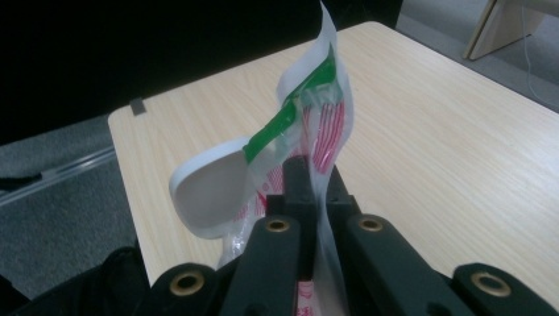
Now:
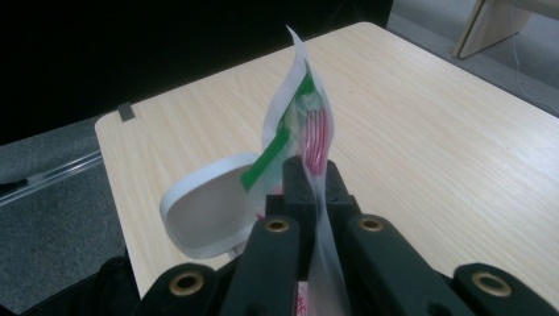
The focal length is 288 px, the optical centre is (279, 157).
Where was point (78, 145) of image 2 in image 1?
[90, 142]
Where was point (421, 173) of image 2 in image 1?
[423, 168]
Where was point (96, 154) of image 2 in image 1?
[108, 151]
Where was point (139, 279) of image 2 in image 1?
[148, 264]
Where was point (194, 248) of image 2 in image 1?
[203, 228]
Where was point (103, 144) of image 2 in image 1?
[116, 137]
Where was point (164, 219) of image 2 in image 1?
[173, 197]
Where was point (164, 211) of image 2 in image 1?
[173, 188]
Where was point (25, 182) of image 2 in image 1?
[40, 176]
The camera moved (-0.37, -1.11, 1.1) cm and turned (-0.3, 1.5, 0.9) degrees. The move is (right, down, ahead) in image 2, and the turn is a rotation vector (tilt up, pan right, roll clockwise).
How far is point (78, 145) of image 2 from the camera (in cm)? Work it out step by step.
In image 1: (90, 142)
Lens distortion: small
Corrected for the turn = (90, 142) rotated by (0.3, -1.5, -0.9) degrees = (79, 143)
Parallax in y = 143 - 145 = -2 px, too small to triangulate
Estimated depth ≈ 126.9 cm
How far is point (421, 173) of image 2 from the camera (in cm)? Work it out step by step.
In image 1: (423, 168)
Lens distortion: small
Corrected for the turn = (423, 168) rotated by (0.3, -1.5, -0.9) degrees = (414, 164)
Parallax in y = 164 - 173 = -9 px, too small to triangulate
Estimated depth ≈ 36.9 cm
